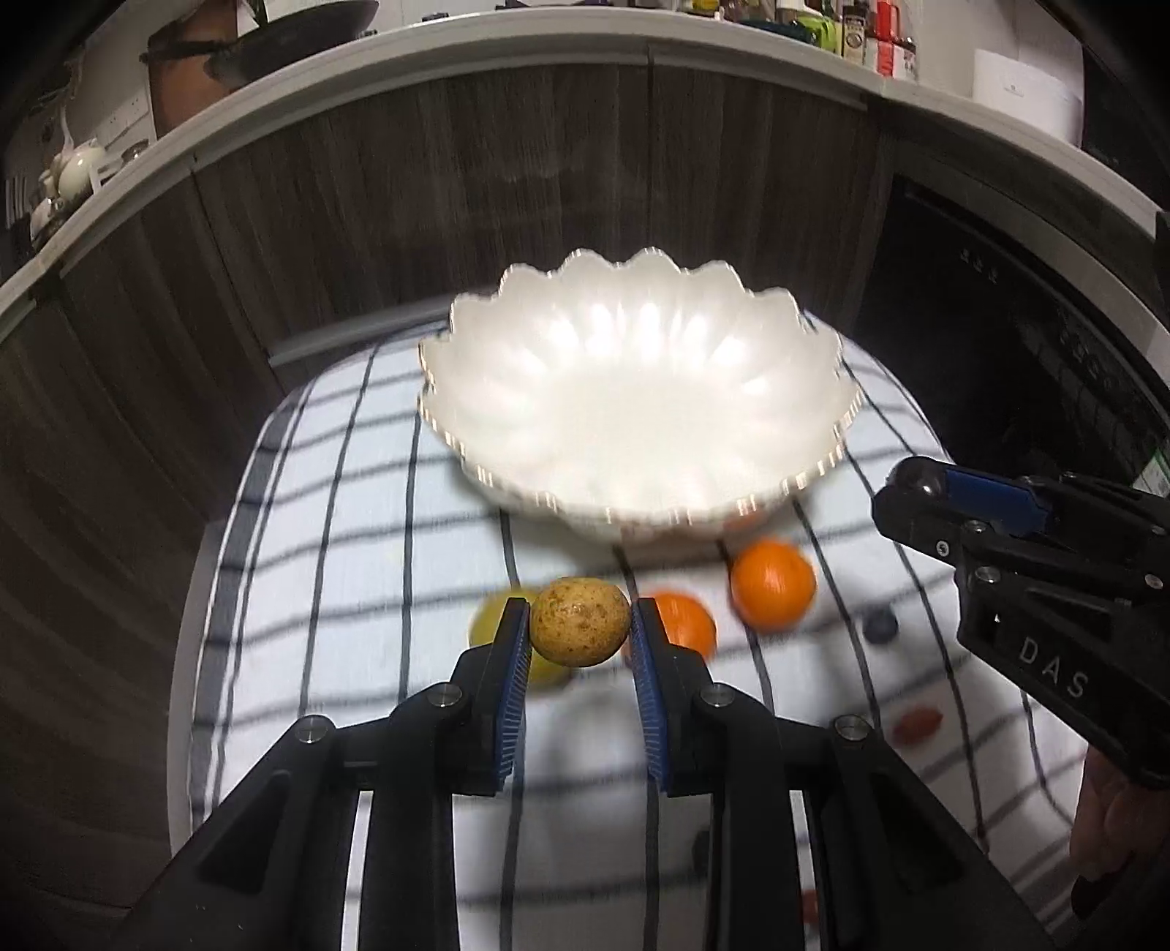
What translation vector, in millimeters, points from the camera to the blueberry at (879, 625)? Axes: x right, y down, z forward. (163, 69, 198)
